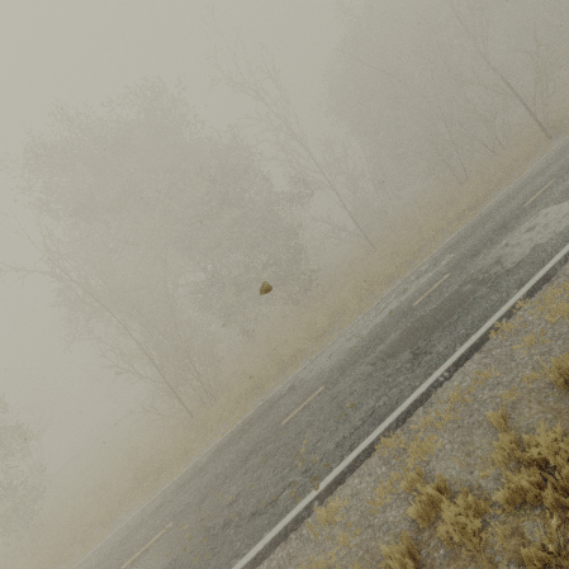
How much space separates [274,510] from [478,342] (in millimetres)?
5032

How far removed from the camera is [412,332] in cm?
1014

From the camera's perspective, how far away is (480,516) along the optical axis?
483 cm

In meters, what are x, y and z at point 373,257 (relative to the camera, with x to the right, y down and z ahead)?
(5.20, -1.59, 23.25)

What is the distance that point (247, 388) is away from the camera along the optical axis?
1652 cm

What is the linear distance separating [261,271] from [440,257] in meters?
11.9

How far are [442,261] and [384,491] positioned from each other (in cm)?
898

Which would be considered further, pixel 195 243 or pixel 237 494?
pixel 195 243

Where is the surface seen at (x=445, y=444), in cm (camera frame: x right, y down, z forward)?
(251, 246, 631)

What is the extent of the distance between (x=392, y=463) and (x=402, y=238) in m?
17.7

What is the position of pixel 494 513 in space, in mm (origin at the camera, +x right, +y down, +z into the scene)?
(2454, 2650, 4743)

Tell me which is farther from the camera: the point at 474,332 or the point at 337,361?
the point at 337,361

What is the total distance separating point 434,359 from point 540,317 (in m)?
2.17

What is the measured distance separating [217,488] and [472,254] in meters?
9.56

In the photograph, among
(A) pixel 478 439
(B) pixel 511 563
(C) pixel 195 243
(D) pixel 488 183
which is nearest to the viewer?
(B) pixel 511 563

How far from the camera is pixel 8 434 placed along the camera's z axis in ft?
62.2

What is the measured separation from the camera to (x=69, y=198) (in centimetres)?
2287

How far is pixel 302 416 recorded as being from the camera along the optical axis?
34.6ft

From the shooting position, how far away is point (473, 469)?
5.50 meters

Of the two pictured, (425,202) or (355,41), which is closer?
(425,202)

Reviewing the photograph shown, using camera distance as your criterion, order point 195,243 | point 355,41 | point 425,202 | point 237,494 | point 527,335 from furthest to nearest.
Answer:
point 355,41
point 425,202
point 195,243
point 237,494
point 527,335

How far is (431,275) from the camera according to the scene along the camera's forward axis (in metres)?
13.0
